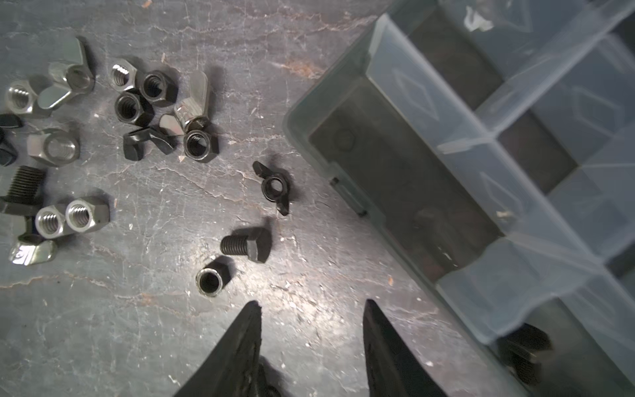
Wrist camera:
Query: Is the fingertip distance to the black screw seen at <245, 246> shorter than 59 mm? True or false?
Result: false
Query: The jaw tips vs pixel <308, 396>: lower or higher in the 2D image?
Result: higher
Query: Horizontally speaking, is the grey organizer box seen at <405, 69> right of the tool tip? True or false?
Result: true
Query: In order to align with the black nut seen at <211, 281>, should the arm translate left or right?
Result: left
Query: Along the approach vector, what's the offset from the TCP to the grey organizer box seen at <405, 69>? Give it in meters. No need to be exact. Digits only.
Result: 0.06
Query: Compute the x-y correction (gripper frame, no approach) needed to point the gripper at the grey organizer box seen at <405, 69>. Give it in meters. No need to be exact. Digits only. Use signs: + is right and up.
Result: (0.05, 0.09)
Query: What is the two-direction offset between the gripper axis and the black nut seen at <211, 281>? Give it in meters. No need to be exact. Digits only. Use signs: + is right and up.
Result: (-0.08, -0.05)
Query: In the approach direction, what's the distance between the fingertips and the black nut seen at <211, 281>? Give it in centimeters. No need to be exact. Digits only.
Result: 6
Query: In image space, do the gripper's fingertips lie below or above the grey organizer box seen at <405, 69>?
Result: below
